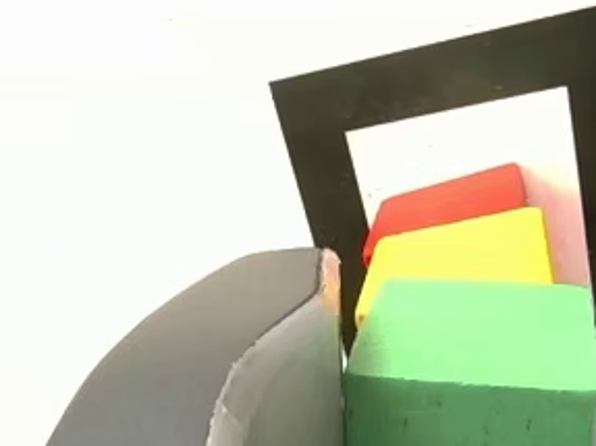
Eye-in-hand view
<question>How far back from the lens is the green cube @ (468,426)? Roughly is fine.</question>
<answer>The estimated depth of the green cube @ (468,426) from the camera is 11 cm.</answer>
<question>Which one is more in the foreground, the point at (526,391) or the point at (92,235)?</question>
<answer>Between the point at (526,391) and the point at (92,235), the lens is nearest to the point at (526,391).</answer>
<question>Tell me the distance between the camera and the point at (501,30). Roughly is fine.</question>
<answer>The image puts the point at (501,30) at a depth of 22 cm.</answer>
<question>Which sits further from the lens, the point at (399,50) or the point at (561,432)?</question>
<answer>Of the point at (561,432) and the point at (399,50), the more distant from the viewpoint is the point at (399,50).</answer>
